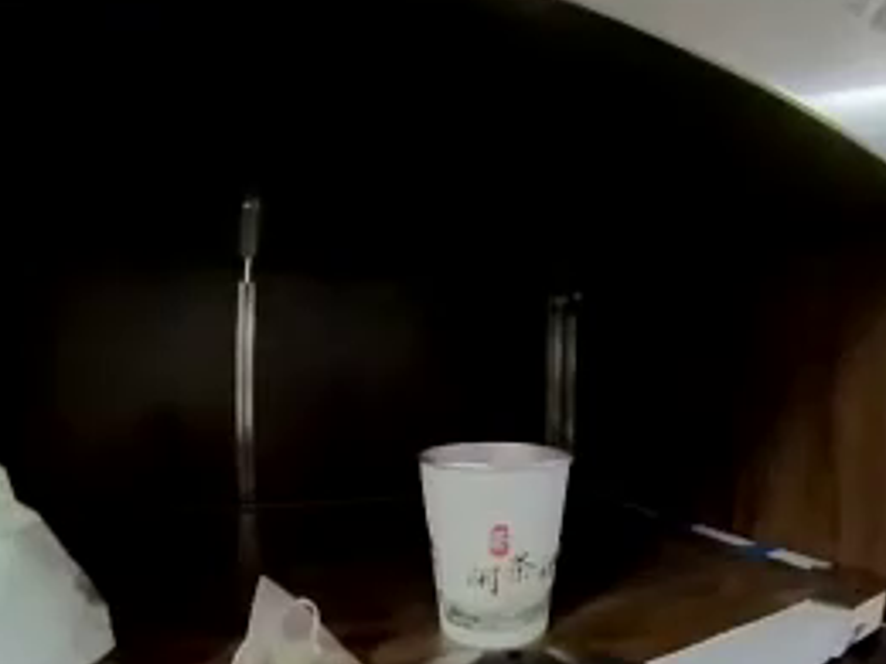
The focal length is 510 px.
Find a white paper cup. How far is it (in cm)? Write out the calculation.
Position in the image: (495, 546)
Edges: (431, 546), (557, 546)
Span in pixels = 557 - 431 = 126 px
True span ≈ 5.3 cm
Distance = focal length × true span / span in pixels = 510 × 5.3 / 126 = 21.5 cm
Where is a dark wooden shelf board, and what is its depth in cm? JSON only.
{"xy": [734, 607], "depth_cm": 21.9}
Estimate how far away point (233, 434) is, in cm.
45.0
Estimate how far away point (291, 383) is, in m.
0.468
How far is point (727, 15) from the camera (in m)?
0.142
